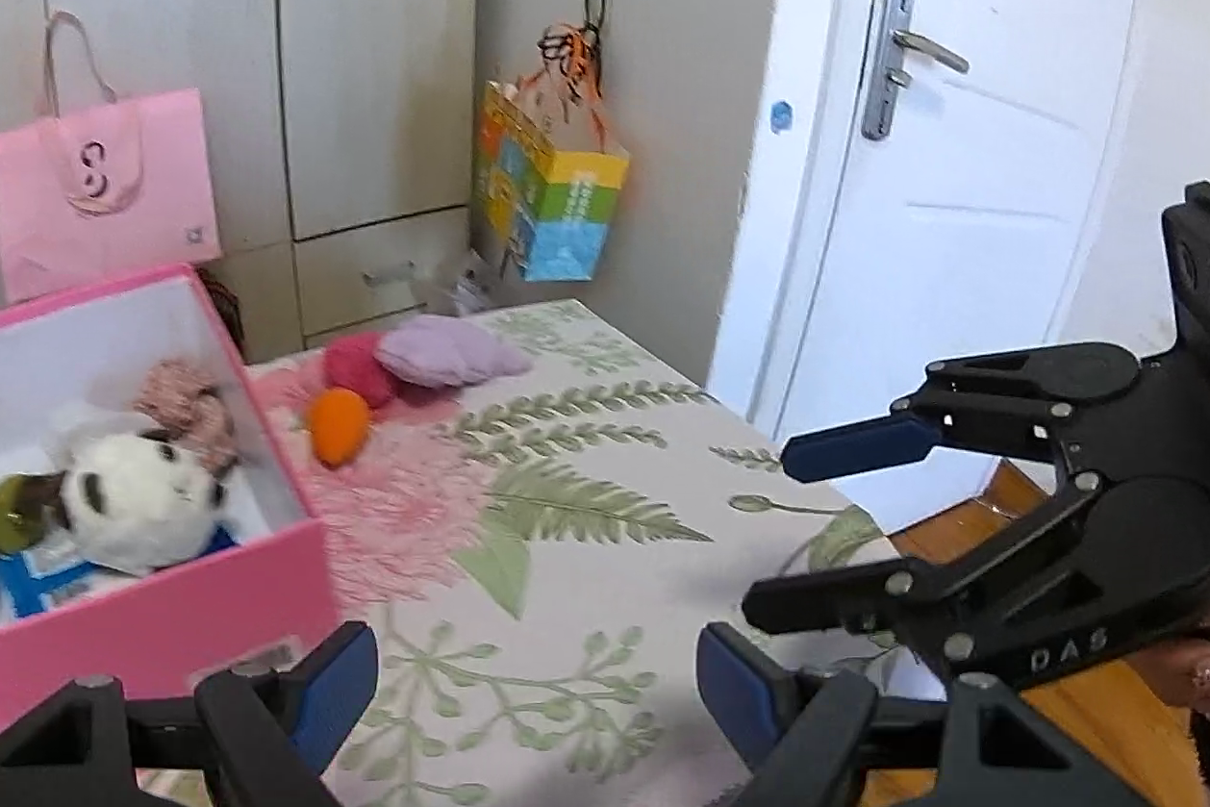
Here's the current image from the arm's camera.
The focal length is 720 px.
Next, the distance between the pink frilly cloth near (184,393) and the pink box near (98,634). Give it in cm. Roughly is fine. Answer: That's roughly 23 cm.
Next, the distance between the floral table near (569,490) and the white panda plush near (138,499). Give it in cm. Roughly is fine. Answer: That's roughly 25 cm.
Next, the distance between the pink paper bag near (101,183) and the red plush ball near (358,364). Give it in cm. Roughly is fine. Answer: That's roughly 63 cm.
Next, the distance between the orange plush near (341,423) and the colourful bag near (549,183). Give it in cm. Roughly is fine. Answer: That's roughly 54 cm.
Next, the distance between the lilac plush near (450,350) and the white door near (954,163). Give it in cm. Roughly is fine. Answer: That's roughly 81 cm.
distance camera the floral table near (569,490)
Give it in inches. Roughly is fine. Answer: The camera is 17 in from the floral table near (569,490).
